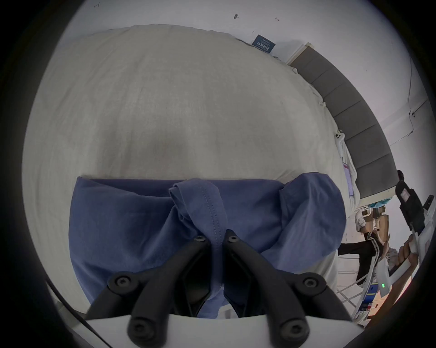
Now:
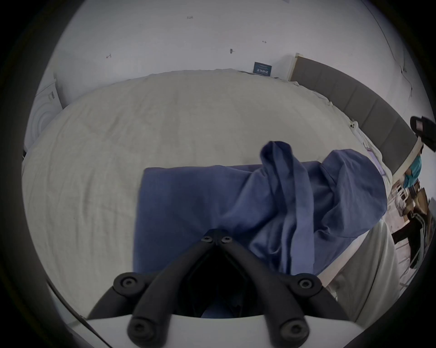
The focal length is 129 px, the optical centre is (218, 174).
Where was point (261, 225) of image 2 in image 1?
hidden
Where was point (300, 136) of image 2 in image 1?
[273, 138]
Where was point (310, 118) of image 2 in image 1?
[294, 116]
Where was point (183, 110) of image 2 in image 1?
[137, 82]
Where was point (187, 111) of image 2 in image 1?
[141, 85]
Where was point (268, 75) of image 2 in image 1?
[268, 51]
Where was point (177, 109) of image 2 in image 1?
[131, 79]
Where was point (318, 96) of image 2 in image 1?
[314, 92]
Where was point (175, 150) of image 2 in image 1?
[109, 146]
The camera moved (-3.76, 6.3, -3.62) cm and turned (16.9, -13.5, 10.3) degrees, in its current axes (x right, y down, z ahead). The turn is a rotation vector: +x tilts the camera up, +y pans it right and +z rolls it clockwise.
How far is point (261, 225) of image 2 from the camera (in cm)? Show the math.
In image 1: hidden, so can't triangulate
Estimated depth ≈ 12.2 cm
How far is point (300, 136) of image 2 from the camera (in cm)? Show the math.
In image 1: (273, 138)
Lens distortion: too large to triangulate
Estimated depth ≈ 25.6 cm
